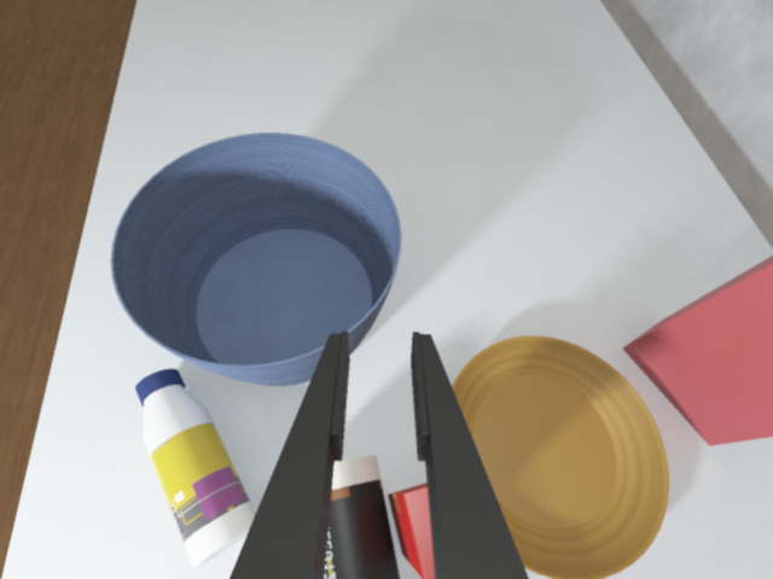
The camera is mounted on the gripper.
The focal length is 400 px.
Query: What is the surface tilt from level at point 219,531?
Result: 10 degrees
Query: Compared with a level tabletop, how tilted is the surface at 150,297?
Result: 82 degrees
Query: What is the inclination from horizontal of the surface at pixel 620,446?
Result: 31 degrees
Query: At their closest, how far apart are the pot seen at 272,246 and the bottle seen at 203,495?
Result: 1.8 cm
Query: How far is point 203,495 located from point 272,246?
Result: 21.2 cm
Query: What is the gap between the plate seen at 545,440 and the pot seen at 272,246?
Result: 7.7 cm
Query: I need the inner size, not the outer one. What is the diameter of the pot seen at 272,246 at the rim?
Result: 18.1 cm
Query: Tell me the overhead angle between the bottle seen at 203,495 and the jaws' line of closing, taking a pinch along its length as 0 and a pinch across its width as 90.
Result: 56 degrees
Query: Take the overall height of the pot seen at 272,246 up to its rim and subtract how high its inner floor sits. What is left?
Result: 10.1 cm
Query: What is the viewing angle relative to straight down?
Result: 28 degrees
